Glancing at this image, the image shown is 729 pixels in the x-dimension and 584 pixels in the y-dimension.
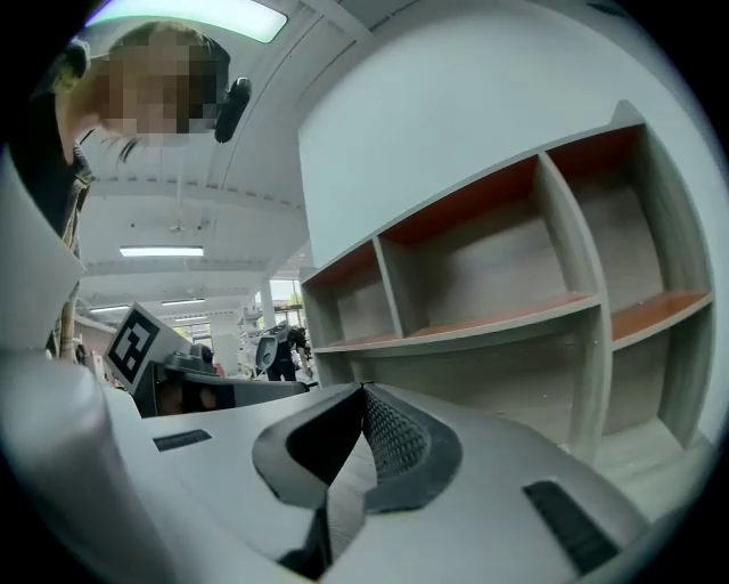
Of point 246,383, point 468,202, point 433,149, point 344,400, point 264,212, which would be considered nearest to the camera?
point 344,400

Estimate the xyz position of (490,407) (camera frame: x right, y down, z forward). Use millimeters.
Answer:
(285, 253, 294)

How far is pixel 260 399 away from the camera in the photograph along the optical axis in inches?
4.37

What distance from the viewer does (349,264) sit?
447 mm

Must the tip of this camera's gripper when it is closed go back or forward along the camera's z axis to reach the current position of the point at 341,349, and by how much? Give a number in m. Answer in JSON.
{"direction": "forward", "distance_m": 0.302}

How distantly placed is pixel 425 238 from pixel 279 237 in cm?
313.9

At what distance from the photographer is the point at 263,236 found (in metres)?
2.672

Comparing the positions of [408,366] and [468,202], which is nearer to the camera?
[468,202]

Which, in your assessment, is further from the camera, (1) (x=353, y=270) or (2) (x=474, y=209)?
(1) (x=353, y=270)

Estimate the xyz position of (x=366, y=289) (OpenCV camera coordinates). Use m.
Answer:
(0.008, -0.019, 0.517)

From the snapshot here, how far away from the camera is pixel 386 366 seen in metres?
0.478

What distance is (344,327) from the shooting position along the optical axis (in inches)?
23.14

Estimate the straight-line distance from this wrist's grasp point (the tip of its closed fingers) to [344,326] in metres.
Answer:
0.488

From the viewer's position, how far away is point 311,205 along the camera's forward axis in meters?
0.709

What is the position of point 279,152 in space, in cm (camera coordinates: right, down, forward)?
(-86.1, -147.0, 136.0)

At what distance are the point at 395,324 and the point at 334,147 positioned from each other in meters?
0.772

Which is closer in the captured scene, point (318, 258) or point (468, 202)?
point (468, 202)

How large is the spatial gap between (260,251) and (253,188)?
65.19 inches

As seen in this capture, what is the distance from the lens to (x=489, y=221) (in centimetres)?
29.1

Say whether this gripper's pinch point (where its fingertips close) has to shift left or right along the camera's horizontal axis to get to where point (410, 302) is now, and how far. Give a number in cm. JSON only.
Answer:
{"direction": "right", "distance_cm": 10.5}

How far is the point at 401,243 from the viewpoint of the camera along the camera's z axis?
1.258 ft

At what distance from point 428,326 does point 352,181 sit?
1.736 feet

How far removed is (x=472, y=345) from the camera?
1.052ft

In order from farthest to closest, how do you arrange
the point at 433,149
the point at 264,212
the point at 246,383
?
the point at 264,212 → the point at 433,149 → the point at 246,383

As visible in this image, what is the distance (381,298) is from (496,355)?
0.317m

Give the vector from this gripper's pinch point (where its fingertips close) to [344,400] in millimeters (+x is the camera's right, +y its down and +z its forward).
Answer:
(-3, 2, -25)

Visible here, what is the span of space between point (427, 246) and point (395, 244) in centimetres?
8.2
